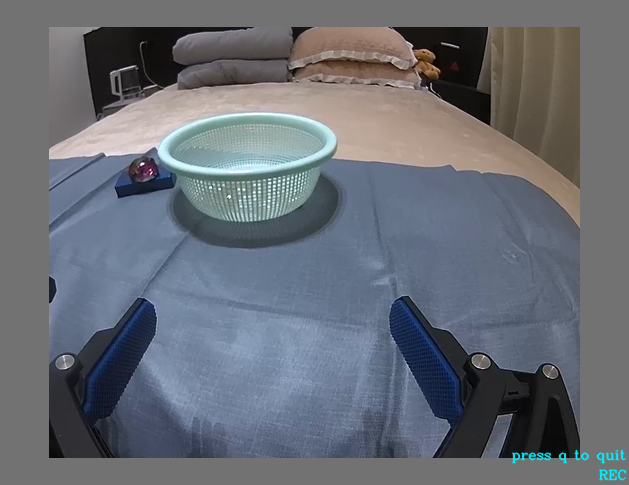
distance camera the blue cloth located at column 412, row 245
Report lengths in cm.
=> 27.7 centimetres
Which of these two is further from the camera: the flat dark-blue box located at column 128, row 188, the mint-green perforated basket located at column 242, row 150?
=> the mint-green perforated basket
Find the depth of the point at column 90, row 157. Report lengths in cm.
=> 45.6 centimetres
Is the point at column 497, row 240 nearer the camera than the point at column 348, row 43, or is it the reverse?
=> the point at column 497, row 240
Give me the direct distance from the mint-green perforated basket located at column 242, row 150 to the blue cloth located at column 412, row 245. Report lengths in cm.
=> 27.0 centimetres
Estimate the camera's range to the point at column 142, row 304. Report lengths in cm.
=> 8.8 centimetres
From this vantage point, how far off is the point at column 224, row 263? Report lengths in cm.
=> 24.9 centimetres
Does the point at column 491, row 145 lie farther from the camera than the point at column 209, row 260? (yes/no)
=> yes
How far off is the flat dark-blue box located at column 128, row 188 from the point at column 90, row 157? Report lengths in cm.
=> 26.4 centimetres
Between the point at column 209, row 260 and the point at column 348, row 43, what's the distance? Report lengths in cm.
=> 137.9 centimetres
